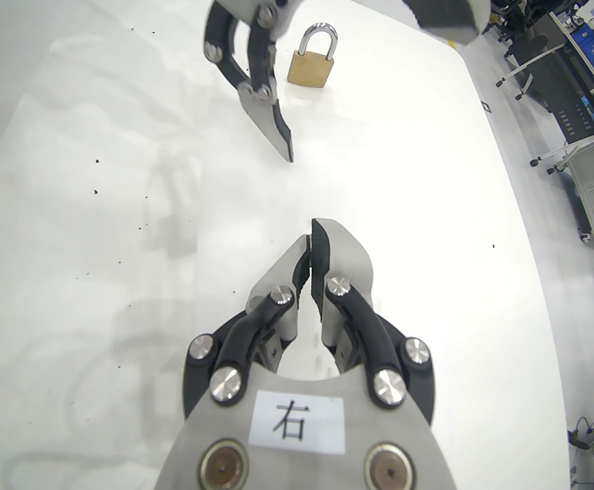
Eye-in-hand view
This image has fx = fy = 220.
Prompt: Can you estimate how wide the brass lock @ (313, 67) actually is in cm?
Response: That'd be about 4.1 centimetres.

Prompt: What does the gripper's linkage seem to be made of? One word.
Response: Metal

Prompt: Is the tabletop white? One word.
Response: Yes

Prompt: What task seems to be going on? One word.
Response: Grasping

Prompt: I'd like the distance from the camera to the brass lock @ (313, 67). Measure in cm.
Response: The camera is 24.0 centimetres from the brass lock @ (313, 67).

